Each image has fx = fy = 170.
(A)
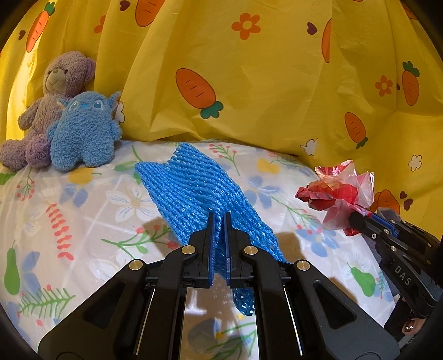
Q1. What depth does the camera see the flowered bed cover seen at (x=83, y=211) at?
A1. 8.0 inches

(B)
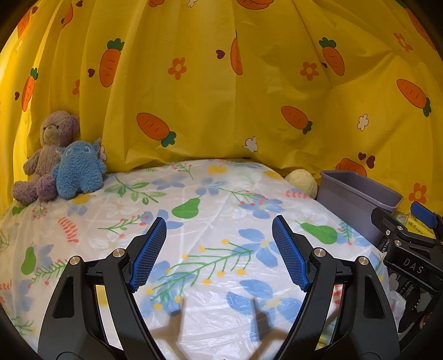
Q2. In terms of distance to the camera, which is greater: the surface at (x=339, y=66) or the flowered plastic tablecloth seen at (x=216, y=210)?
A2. the surface at (x=339, y=66)

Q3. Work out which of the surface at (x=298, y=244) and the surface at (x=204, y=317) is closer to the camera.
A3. the surface at (x=298, y=244)

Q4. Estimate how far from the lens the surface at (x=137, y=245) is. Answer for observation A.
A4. 7.6 inches

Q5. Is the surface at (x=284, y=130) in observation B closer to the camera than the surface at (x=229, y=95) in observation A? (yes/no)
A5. no

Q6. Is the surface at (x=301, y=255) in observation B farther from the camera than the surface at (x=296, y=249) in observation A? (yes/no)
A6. no

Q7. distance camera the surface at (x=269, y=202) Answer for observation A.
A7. 12.8 inches

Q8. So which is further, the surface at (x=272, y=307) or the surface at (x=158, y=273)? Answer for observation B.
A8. the surface at (x=158, y=273)

